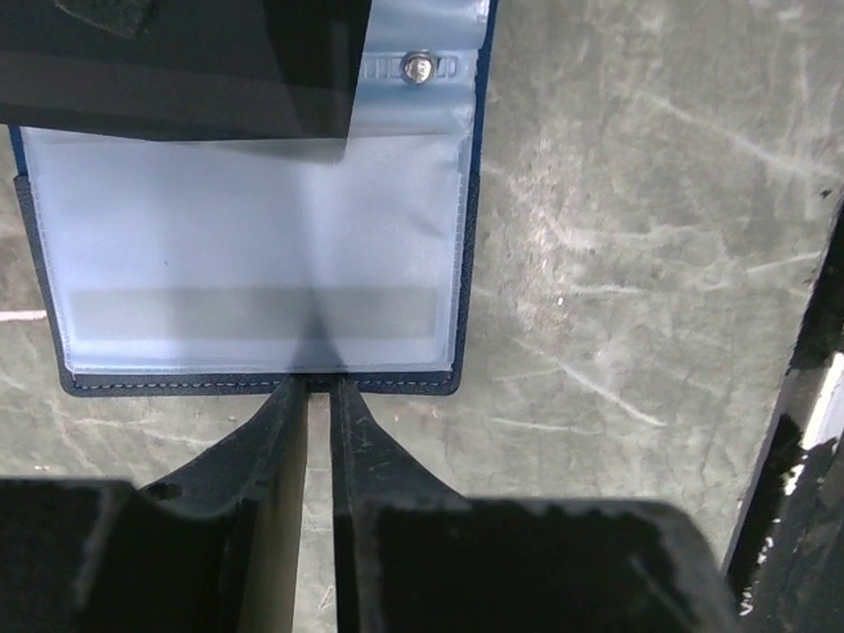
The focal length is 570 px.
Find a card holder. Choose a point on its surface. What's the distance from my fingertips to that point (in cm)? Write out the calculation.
Where the fingertips would meet: at (320, 387), depth: about 14.9 cm
Card holder: at (249, 263), depth: about 12.8 cm
Ahead = object depth - fingertip depth = 12.8 - 14.9 = -2.1 cm
Right of the fingertips: about -1.5 cm
Down from the fingertips: about -3.0 cm
Total distance = sqrt(ahead^2 + right^2 + down^2) = sqrt((-2.1)^2 + (-1.5)^2 + (-3.0)^2) = 4.0 cm
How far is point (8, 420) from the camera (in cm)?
15.9
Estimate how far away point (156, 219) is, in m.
0.122
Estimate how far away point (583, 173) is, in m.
0.131
